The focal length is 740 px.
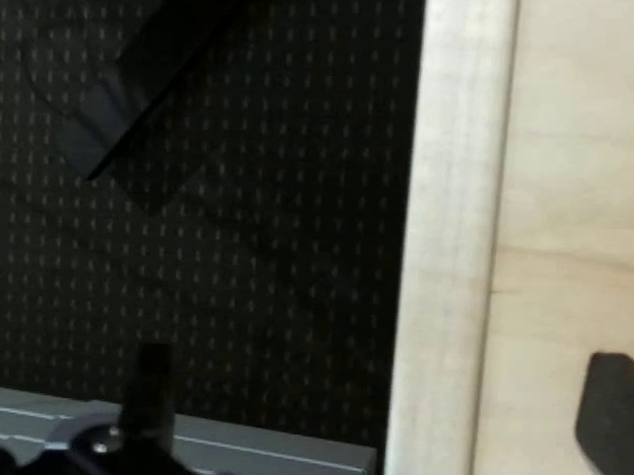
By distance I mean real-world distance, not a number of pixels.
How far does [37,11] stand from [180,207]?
336mm

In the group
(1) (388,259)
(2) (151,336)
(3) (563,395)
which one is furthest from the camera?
(2) (151,336)

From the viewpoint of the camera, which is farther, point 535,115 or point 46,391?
point 46,391

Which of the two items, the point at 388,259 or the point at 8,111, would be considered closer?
the point at 388,259

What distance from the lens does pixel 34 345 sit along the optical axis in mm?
999

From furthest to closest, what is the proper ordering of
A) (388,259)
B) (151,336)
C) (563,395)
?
(151,336) > (388,259) > (563,395)

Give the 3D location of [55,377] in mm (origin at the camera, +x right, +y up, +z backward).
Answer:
(-362, -193, -991)

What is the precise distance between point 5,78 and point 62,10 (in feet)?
0.406

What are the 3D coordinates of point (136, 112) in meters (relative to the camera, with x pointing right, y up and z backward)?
(-0.220, 0.152, -0.902)

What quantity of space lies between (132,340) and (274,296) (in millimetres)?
208

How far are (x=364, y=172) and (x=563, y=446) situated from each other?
28.37 inches

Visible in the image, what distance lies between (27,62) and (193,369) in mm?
473

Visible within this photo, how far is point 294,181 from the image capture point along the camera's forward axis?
90.3cm

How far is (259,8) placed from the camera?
90.8 centimetres

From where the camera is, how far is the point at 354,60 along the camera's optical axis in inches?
34.74

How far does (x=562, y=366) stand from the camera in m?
0.172

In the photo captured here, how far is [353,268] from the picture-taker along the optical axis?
0.888 m

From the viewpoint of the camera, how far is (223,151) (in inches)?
36.40

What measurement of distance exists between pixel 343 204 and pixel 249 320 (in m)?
0.187

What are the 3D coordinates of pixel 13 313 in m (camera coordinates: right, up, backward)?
(-0.426, -0.106, -1.006)

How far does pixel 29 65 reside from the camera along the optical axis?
99.5 centimetres

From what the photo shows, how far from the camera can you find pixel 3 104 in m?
1.006

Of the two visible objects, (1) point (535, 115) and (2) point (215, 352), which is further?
(2) point (215, 352)
